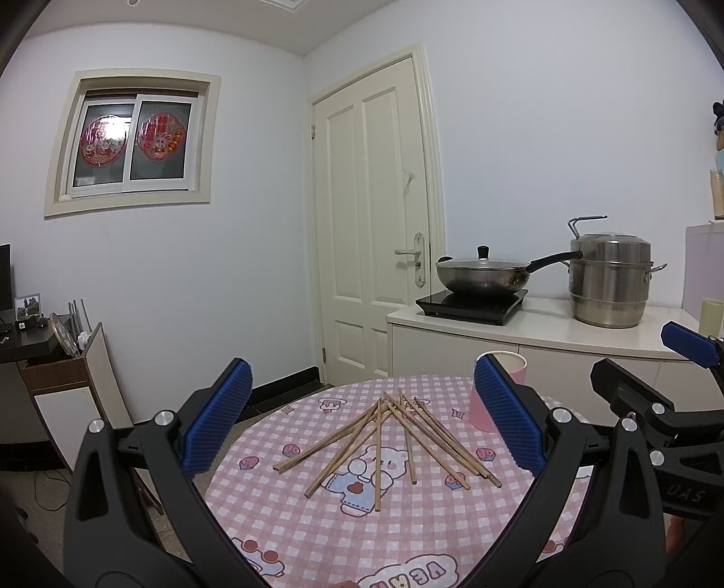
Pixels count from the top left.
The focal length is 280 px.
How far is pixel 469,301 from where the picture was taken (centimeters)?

Roughly 78 centimeters.

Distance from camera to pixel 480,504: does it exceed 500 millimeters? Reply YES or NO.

NO.

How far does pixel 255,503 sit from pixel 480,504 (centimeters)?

Around 26 centimeters.

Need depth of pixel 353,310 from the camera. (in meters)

About 1.66 meters from the camera.

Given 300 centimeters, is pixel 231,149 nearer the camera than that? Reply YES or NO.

YES.

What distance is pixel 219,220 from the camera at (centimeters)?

It's 144 centimeters away.

